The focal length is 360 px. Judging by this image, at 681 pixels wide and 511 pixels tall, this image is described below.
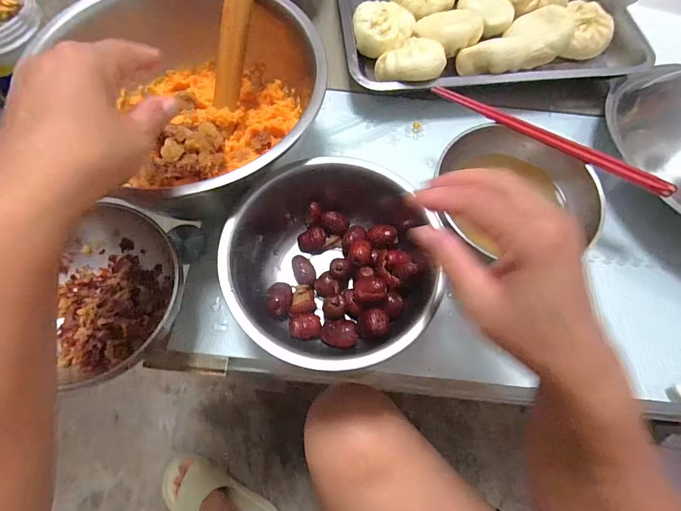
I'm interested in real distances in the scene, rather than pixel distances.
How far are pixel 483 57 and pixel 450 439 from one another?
73.8 cm

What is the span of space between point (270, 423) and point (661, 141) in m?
0.809

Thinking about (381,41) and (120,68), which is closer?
(120,68)

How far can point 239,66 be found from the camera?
1.265 ft

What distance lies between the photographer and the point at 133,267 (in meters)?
0.344

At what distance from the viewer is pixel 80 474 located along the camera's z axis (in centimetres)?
75.1

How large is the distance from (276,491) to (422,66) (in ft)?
2.678

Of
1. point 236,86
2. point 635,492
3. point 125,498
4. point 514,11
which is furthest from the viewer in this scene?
point 125,498

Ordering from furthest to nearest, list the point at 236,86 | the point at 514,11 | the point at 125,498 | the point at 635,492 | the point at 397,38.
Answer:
1. the point at 125,498
2. the point at 514,11
3. the point at 397,38
4. the point at 236,86
5. the point at 635,492

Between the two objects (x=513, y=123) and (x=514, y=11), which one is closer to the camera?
(x=513, y=123)

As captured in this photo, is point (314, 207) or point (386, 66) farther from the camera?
point (386, 66)

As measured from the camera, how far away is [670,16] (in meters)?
0.544

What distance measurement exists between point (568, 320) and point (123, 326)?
319mm

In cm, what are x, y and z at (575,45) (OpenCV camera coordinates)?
(30.9, -27.6, 47.5)

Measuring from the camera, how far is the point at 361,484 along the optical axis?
35.1 centimetres

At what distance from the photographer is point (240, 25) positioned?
36.7cm

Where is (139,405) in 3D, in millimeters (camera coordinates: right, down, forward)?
(-443, 331, 799)

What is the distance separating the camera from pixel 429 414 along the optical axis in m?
0.813

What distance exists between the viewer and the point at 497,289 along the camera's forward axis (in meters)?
0.195

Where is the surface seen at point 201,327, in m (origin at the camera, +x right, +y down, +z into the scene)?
(-0.138, 0.071, 0.358)

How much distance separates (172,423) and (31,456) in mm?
706

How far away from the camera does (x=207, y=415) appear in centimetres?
80.3

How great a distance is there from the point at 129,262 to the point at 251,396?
1.845 ft
